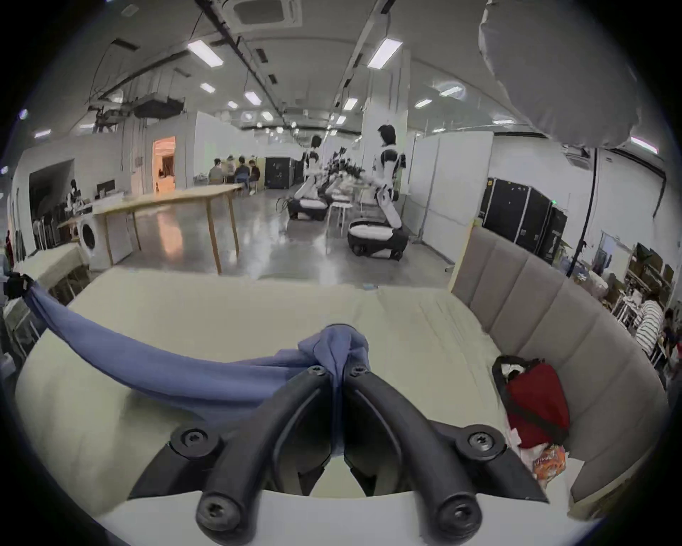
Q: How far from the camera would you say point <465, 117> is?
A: The camera is 5.68 meters from point <465, 117>.
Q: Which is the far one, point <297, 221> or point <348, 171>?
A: Point <297, 221> is more distant.
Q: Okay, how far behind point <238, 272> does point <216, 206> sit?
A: By about 2.91 meters.
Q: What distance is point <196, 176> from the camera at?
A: Approximately 4.84 meters.
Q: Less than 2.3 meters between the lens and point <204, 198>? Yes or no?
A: Yes.
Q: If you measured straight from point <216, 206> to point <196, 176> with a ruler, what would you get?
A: Close to 1.71 meters.
